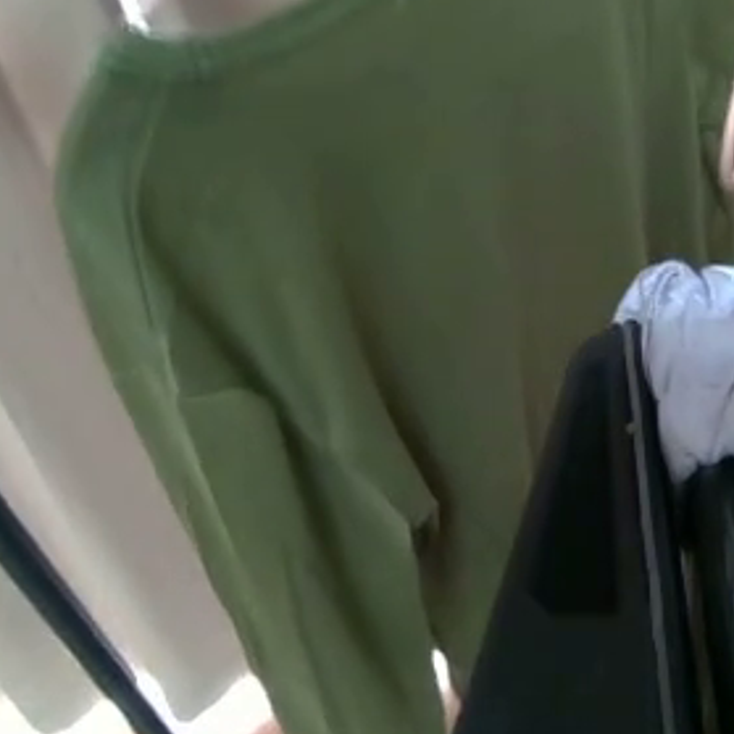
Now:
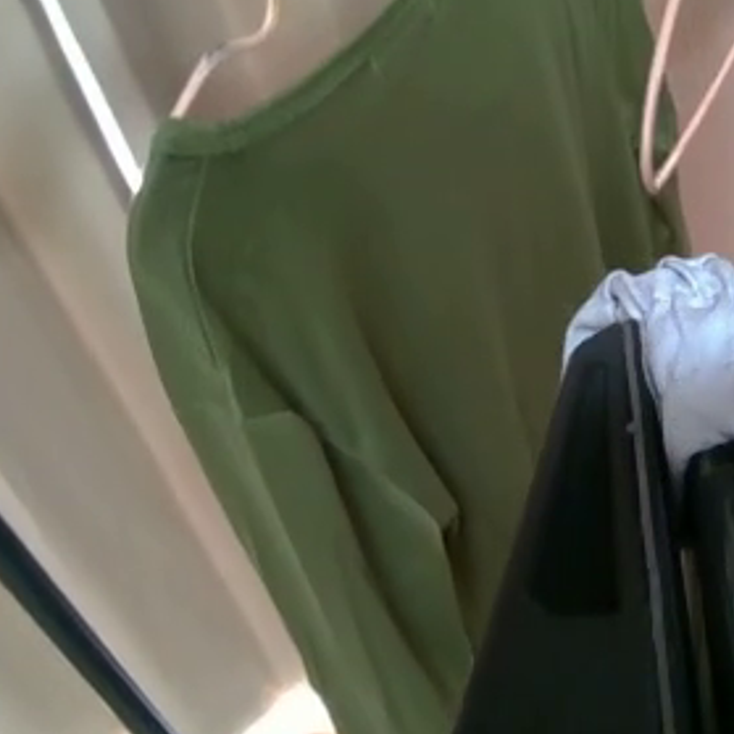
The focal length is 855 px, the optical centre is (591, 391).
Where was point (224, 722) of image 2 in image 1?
[201, 660]
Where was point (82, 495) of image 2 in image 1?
[75, 416]
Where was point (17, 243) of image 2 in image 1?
[26, 143]
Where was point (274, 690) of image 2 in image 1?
hidden
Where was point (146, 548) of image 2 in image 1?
[136, 477]
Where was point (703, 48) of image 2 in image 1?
out of view
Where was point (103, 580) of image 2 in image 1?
[90, 503]
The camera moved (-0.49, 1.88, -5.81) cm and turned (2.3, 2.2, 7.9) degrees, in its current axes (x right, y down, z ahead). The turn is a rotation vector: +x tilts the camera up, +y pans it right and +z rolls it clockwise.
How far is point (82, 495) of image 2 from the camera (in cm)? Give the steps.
In image 1: (75, 416)
Lens distortion: small
With the camera's turn undone = (75, 416) rotated by (-2.3, -2.2, -7.9) degrees = (38, 526)
Disparity in x = 38 − 82 = -44 px
Pixels from centre = 38 − 591 = -553 px
Depth = (focal length × move right − pixels from centre × move ahead) / disparity = (855 × (-0.49) − (-553) × (-5.81)) / (-44) = (-418.95 − 3212.93) / (-44) = -3631.88 / (-44) = 82.5 cm
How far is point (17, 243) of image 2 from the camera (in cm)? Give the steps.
In image 1: (26, 143)
Lens distortion: too large to triangulate
Estimated depth ≈ 67.0 cm
